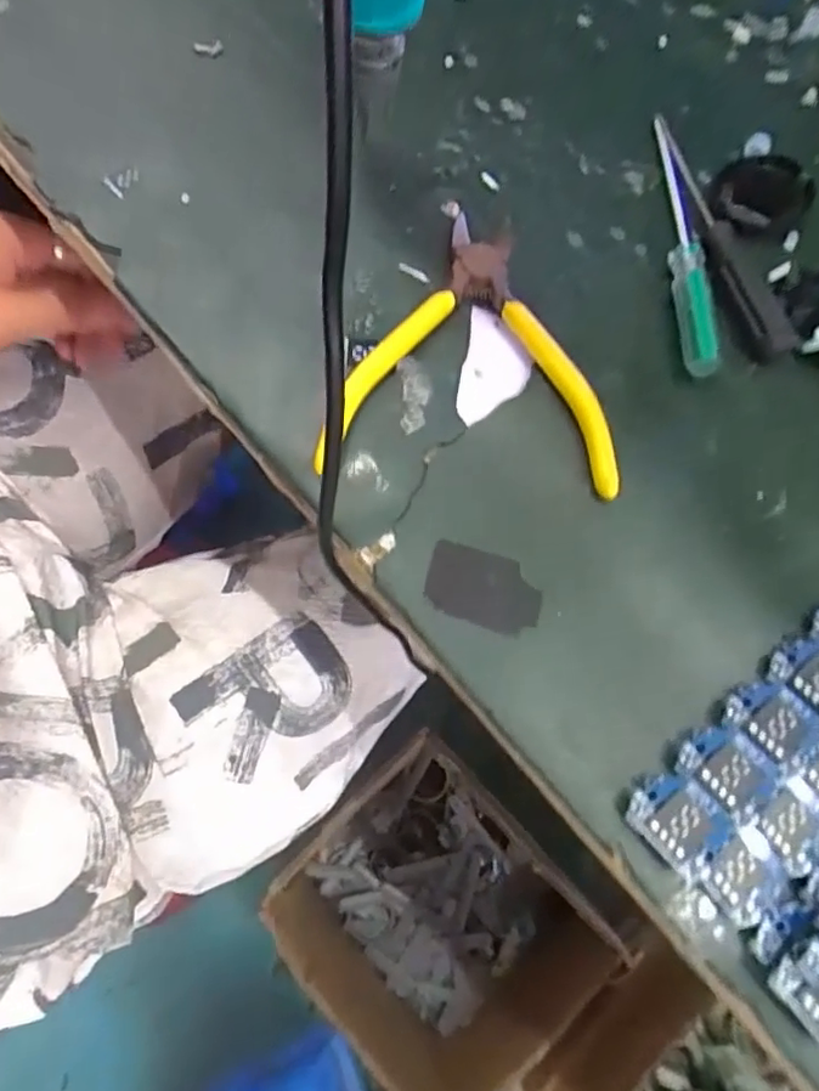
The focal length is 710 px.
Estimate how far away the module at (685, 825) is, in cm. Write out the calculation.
Edges: (637, 782), (712, 857)
True size across the line of sight ≈ 3.2 cm
Apparent size = √((712 - 637)² + (857 - 782)²) = 106 px
Distance = focal length × true size / apparent size = 710 × 3.2 / 106 = 21.4 cm
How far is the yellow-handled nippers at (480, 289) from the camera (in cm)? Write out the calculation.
Edges: (343, 396), (618, 464)
True size across the line of sight ≈ 10.4 cm
Apparent size = √((618 - 343)² + (464 - 396)²) = 283 px
Distance = focal length × true size / apparent size = 710 × 10.4 / 283 = 26.1 cm
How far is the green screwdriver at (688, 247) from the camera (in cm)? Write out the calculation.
Edges: (663, 119), (703, 379)
True size across the line of sight ≈ 10.3 cm
Apparent size = √((703 - 663)² + (379 - 119)²) = 263 px
Distance = focal length × true size / apparent size = 710 × 10.3 / 263 = 27.8 cm
